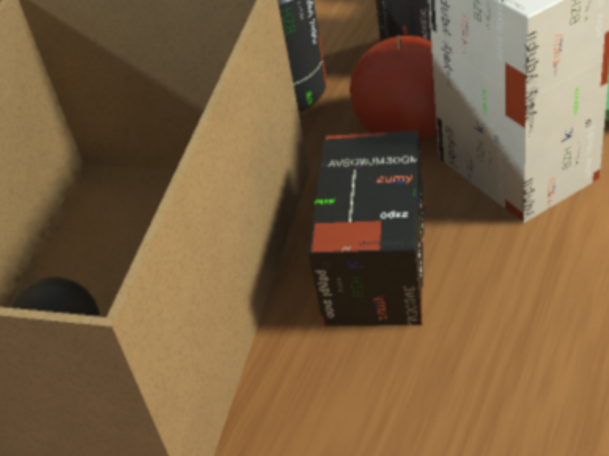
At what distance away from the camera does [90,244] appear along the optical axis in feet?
2.395

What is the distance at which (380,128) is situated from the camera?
733 millimetres

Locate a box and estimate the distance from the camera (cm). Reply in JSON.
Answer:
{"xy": [521, 65], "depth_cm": 59.7}

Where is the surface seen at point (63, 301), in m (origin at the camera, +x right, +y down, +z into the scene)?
(-0.155, 0.047, 0.610)

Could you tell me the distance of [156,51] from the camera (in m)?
0.699

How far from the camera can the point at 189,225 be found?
1.712 ft

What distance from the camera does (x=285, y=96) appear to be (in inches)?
26.88

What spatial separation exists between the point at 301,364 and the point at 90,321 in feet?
0.690

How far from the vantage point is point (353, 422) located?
585 millimetres

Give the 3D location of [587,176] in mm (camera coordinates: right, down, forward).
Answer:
(199, -36, 695)

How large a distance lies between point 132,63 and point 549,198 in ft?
1.037

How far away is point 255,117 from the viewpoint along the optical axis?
62.1cm

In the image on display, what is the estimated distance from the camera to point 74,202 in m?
0.770
